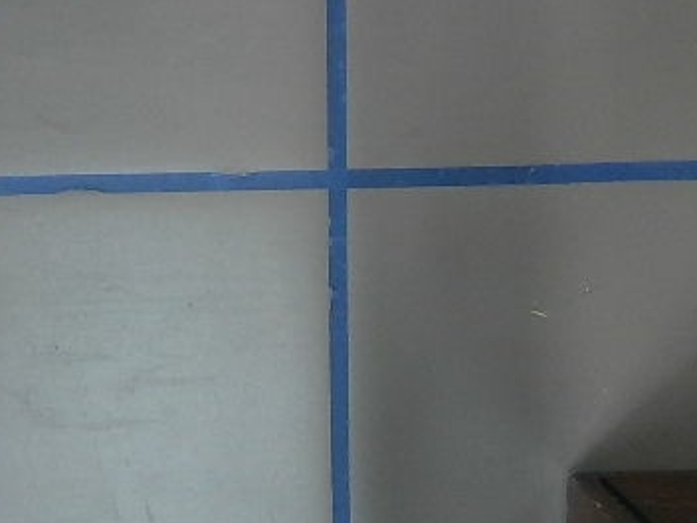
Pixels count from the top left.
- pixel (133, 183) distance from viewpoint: 47.7 centimeters
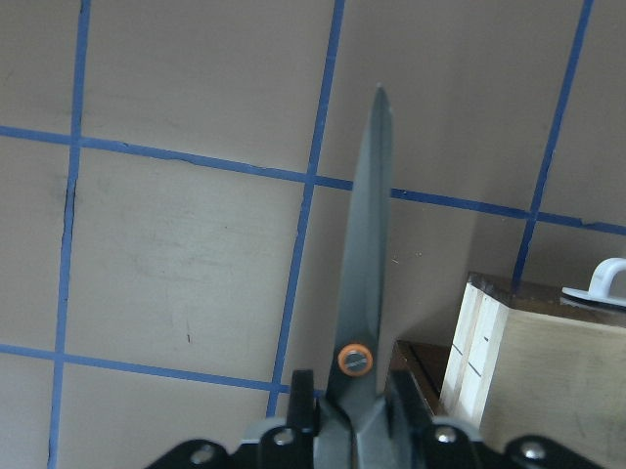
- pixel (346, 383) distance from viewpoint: 15.0 centimeters
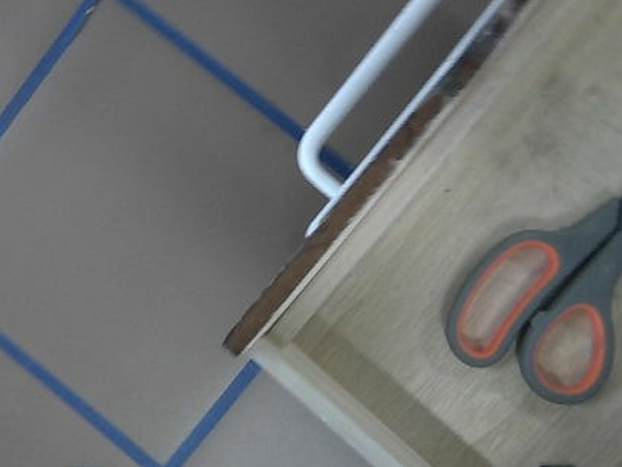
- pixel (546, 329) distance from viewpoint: 34.6 centimeters
